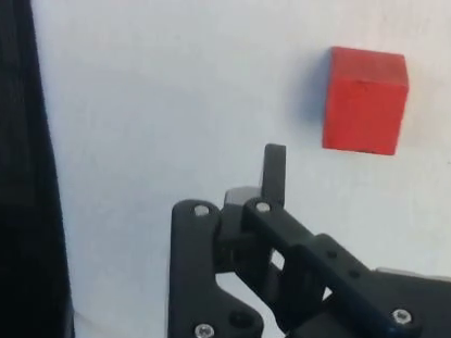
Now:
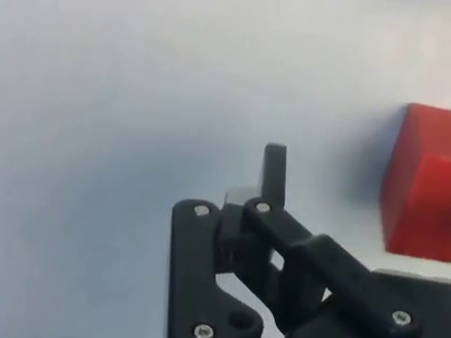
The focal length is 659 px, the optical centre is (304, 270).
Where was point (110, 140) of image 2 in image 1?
[132, 89]
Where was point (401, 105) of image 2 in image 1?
[326, 49]
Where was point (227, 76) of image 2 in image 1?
[206, 38]
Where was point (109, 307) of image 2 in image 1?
[142, 216]
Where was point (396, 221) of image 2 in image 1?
[323, 127]
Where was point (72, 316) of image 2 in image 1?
[116, 225]
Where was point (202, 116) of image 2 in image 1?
[192, 67]
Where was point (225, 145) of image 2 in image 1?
[210, 87]
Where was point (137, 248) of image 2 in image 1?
[157, 168]
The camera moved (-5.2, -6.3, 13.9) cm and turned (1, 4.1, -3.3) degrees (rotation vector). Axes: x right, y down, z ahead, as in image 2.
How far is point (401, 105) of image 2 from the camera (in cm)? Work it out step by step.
Match in image 1: (326, 49)
Lens distortion: small
Corrected for the turn = (326, 49) rotated by (-1, -4.1, 3.3) degrees = (291, 62)
Parallax in x = 291 − 401 = -110 px
Pixels from centre = 291 − 304 = -13 px
Depth = (focal length × move right − pixels from centre × move ahead) / parallax = (659 × (-5.2) − (-13) × 13.9) / (-110) = (-3426.8 − (-180.7)) / (-110) = -3246.1 / (-110) = 29.5 cm
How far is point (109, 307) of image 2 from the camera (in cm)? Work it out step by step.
Match in image 1: (142, 216)
Lens distortion: small
Corrected for the turn = (142, 216) rotated by (-1, -4.1, 3.3) degrees = (94, 216)
Parallax in y = 216 − 307 = -91 px
Pixels from centre = 216 − 270 = -54 px
Depth = (focal length × move down − pixels from centre × move ahead) / parallax = (659 × (-6.3) − (-54) × 13.9) / (-91) = (-4151.7 − (-750.6)) / (-91) = -3401.1 / (-91) = 37.4 cm
